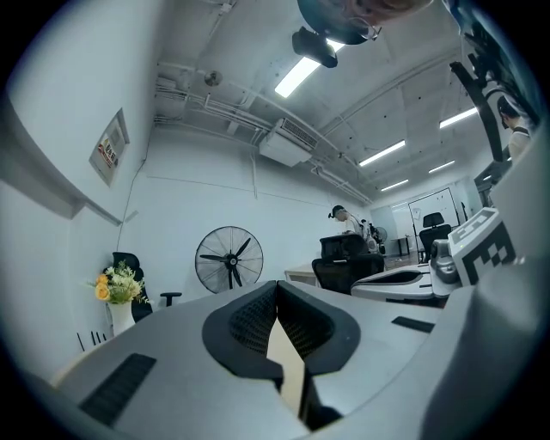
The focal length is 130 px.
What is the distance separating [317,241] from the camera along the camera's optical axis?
3.109 metres

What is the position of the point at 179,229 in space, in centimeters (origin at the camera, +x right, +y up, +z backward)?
(-122.9, -15.4, -144.9)

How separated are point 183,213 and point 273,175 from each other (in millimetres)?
1934

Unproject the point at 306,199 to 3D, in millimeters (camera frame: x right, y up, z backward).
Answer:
(821, 449, -3286)

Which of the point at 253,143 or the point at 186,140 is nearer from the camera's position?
the point at 186,140

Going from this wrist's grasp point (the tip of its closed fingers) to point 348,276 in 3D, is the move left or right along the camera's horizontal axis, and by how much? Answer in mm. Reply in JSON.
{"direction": "right", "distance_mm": 526}

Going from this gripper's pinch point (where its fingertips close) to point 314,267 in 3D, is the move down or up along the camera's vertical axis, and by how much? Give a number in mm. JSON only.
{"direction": "down", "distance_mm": 377}

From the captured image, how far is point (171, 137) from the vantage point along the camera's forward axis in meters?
1.566

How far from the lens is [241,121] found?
6.343 feet

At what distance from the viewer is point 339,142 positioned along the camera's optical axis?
3107 millimetres

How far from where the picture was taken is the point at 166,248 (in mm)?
1294

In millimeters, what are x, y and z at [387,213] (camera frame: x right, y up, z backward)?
(5342, 167, -5033)

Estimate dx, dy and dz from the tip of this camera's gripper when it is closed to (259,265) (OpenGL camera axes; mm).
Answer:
(-197, -577, -1491)

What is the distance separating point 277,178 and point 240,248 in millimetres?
1864

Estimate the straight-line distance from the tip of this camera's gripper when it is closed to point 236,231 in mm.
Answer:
1522

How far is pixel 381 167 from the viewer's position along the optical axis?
4023 mm

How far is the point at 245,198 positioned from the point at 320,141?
2532mm

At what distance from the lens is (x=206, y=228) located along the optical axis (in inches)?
66.06

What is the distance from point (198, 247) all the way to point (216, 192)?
96.2 cm

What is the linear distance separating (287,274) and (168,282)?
6.041ft

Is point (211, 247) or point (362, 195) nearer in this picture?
point (211, 247)

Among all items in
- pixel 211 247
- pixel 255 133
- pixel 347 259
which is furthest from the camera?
pixel 255 133

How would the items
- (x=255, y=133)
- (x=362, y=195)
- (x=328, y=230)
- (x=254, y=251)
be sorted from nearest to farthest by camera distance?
(x=254, y=251) < (x=255, y=133) < (x=328, y=230) < (x=362, y=195)

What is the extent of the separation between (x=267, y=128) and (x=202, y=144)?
1.212m

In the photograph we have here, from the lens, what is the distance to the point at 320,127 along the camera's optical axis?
8.425 feet

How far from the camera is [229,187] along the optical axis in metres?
2.061
